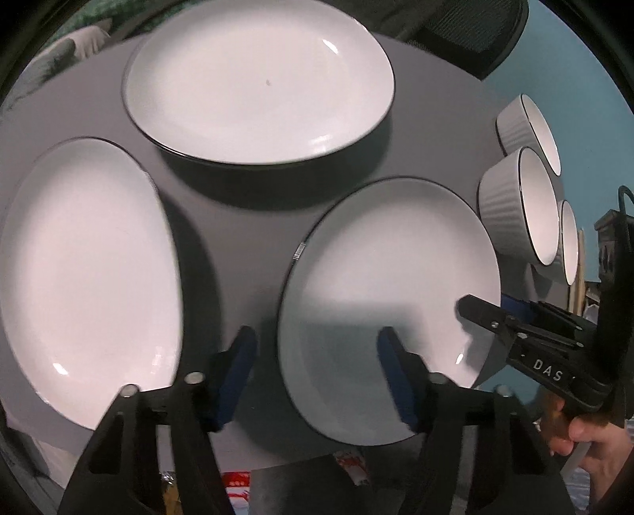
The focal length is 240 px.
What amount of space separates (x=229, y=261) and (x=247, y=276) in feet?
0.04

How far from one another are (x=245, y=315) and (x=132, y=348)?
0.07m

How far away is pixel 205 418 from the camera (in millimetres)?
62

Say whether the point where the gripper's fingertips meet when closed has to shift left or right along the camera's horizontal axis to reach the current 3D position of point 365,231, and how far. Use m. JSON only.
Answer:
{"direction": "right", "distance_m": 0.029}

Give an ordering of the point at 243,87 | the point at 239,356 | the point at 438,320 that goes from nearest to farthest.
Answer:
1. the point at 239,356
2. the point at 243,87
3. the point at 438,320

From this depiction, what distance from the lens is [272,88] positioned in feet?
0.40

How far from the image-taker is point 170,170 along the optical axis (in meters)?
0.12

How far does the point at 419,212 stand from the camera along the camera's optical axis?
0.461 ft

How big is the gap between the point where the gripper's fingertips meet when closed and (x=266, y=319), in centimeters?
3.0

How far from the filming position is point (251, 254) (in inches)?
5.34

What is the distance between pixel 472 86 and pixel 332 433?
0.39 metres

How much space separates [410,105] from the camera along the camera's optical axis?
166 millimetres

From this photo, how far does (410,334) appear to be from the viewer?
15.5 cm

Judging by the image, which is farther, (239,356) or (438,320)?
(438,320)

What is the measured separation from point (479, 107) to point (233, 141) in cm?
28.6

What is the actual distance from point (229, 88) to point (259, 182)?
0.228 ft

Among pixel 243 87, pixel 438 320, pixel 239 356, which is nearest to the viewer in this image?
pixel 239 356

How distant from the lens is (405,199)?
0.13m

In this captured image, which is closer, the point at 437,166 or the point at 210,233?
the point at 210,233

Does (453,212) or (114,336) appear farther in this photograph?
(453,212)

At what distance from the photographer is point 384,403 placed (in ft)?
0.47

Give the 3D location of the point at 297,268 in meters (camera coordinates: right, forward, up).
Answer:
(-0.008, 0.117, -0.001)

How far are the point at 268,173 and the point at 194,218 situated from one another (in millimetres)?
51

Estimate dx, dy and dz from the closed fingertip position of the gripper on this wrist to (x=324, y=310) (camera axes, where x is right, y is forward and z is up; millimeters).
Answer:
(5, 6, 10)

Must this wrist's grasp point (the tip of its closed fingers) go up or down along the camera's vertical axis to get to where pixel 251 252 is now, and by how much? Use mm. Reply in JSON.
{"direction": "up", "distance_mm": 43}

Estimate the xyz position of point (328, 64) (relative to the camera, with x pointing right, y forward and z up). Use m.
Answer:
(0.009, 0.125, 0.139)

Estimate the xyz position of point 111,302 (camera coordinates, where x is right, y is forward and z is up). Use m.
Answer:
(-0.117, 0.103, -0.021)
